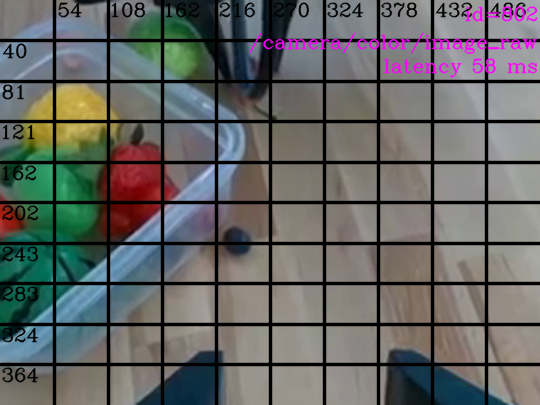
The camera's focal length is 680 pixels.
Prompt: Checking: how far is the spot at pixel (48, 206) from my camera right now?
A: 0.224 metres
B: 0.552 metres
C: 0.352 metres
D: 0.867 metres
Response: C

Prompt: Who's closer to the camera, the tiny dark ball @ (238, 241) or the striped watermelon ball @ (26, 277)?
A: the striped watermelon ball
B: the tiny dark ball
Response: A

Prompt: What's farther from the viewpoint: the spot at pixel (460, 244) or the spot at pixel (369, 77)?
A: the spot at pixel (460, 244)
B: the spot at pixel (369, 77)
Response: B

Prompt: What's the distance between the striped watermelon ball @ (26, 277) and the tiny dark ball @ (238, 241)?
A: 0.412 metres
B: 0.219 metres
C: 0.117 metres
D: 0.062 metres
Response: C

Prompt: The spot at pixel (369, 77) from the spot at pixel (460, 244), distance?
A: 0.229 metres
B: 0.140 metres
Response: B

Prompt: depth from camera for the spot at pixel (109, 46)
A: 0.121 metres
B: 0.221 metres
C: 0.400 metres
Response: C

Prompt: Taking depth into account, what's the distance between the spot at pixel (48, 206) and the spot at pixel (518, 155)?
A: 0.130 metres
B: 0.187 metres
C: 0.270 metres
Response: C

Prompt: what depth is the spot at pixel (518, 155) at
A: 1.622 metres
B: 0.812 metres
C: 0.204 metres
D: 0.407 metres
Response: D

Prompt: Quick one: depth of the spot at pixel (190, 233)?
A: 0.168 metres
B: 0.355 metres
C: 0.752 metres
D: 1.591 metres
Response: B

